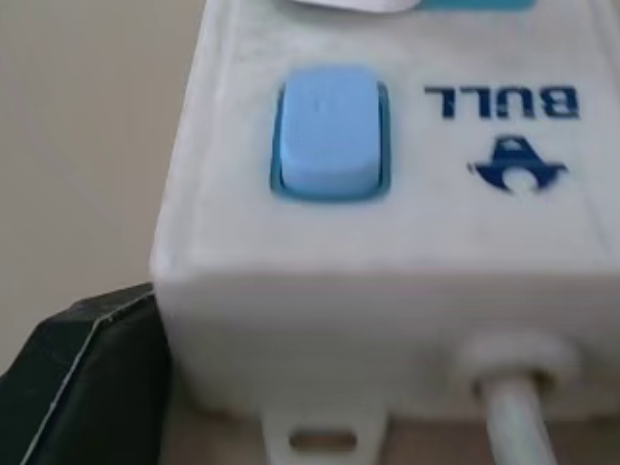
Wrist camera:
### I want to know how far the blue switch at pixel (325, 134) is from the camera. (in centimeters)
about 8.3 centimeters

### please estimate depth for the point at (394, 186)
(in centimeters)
about 8.0 centimeters

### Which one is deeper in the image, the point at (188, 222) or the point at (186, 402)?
the point at (186, 402)

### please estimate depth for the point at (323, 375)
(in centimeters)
about 8.5 centimeters

